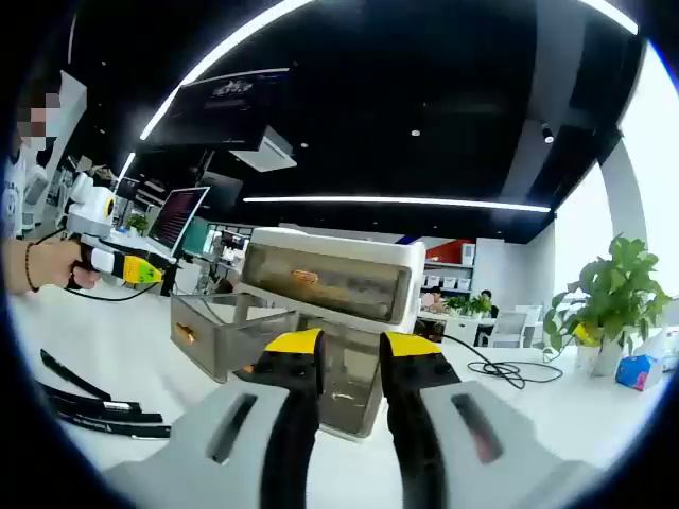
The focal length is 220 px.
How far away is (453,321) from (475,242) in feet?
9.95

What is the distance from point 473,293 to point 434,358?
5182 mm

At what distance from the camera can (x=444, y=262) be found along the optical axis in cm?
489.5

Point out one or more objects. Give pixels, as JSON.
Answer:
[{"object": "blue box", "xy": [637, 370]}, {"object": "potted plant", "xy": [610, 302]}, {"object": "coiled cable", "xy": [499, 369]}]

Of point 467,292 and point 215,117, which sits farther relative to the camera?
point 467,292

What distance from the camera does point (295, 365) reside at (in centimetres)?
7.4

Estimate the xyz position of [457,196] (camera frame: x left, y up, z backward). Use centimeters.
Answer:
(-196.7, 73.3, -367.0)

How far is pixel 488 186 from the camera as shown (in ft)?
10.14

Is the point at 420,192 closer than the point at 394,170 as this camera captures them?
No

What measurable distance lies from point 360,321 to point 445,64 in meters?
2.27

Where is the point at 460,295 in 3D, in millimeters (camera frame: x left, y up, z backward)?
(-2506, -1299, -4451)

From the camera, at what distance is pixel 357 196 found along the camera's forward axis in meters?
4.29

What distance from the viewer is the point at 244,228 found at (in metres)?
5.53

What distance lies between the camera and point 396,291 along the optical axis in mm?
210

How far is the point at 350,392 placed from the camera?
7.54 inches

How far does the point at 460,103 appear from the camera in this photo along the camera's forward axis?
1855 millimetres

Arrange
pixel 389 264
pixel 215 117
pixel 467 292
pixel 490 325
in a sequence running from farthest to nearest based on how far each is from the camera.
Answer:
pixel 467 292, pixel 490 325, pixel 215 117, pixel 389 264

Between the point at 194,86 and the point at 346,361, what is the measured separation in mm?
1231
